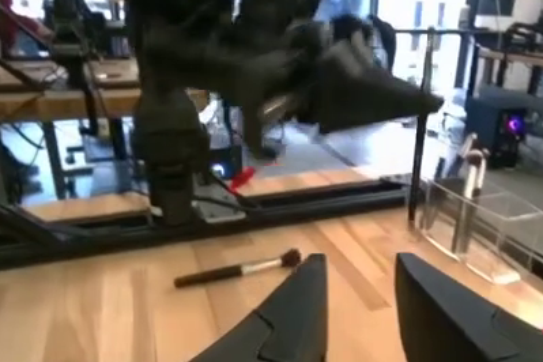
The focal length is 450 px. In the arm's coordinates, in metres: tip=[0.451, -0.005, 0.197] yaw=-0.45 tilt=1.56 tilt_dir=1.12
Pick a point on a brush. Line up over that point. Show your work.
Brush: pixel (234, 271)
Going straight down, the gripper lands: below the image
Offset right in the image ≈ -0.110 m
Offset up in the image ≈ 0.320 m
Image right, in the arm's axes = (cos(yaw), sin(yaw)) = (cos(-0.45), sin(-0.45)) = (0.900, -0.435)
Image up, in the arm's axes = (-sin(yaw), cos(yaw)) = (0.435, 0.900)
Move = offset right × image right + offset up × image up = -0.110 × (0.900, -0.435) + 0.320 × (0.435, 0.900) = (0.040, 0.336) m
Target = tip + move = (0.451, -0.005) + (0.040, 0.336) = (0.491, 0.331) m
Length of the move = √(0.040² + 0.336²) = 0.338 m
Lined up already (within 0.02 m)? 0.338 ≥ 0.02, so no
